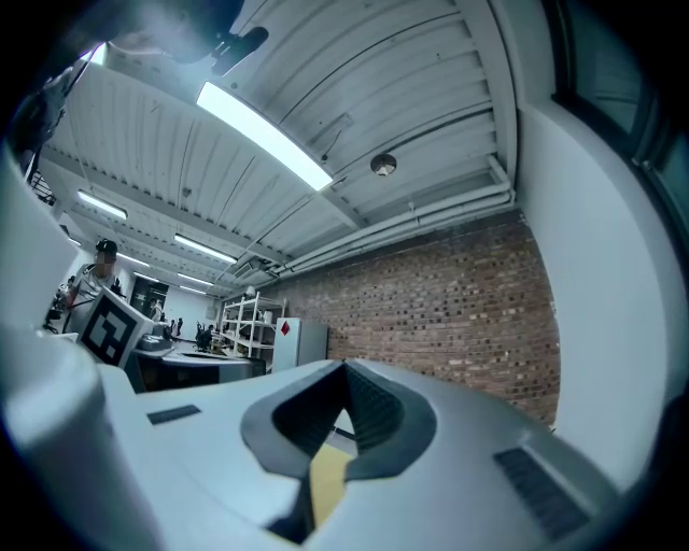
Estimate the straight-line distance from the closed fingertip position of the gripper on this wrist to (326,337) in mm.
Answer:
2249

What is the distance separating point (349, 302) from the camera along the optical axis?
2.203m

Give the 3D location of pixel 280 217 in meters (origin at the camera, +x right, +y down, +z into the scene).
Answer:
(-0.922, -0.836, 2.137)

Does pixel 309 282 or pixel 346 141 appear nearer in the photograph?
pixel 346 141

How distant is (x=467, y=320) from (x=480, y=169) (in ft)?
5.038

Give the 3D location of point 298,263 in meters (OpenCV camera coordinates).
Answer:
(-0.782, -0.230, 2.644)

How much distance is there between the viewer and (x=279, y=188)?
1.655 meters

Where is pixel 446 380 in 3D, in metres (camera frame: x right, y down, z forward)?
(0.933, 0.963, 1.220)

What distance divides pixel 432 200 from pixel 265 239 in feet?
8.734

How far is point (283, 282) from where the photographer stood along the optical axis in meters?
3.506

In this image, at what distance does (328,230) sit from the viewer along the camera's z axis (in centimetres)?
245.5

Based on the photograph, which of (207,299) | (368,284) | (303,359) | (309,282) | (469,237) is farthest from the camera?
(207,299)

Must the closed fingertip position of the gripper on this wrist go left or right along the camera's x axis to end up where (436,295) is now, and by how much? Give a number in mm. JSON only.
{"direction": "right", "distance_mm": 934}

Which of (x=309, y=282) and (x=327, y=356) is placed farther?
(x=309, y=282)

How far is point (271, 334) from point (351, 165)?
3.470 metres

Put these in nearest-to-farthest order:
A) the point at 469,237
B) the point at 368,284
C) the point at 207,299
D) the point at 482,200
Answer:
1. the point at 482,200
2. the point at 469,237
3. the point at 368,284
4. the point at 207,299

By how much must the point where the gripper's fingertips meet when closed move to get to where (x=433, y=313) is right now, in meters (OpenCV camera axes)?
(0.888, 0.318, 1.396)

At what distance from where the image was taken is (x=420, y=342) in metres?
1.491

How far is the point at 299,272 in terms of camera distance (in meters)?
3.161

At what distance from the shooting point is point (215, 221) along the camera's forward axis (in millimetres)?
2110

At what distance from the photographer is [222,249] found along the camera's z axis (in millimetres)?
2813

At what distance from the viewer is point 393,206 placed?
189.3cm

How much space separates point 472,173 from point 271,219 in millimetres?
2558

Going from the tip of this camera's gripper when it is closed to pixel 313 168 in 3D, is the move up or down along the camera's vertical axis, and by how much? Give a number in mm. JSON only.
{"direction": "up", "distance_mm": 883}

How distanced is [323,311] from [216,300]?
4614mm

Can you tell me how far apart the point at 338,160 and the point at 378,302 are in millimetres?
1600

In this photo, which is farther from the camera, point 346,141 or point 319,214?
point 319,214
